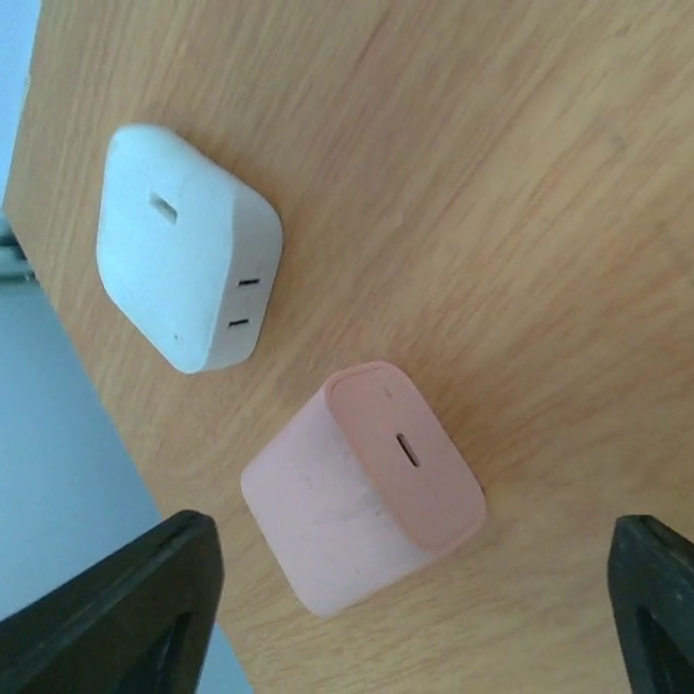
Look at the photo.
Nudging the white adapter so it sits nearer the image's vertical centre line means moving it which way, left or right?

right

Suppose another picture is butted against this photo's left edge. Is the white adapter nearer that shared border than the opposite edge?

yes

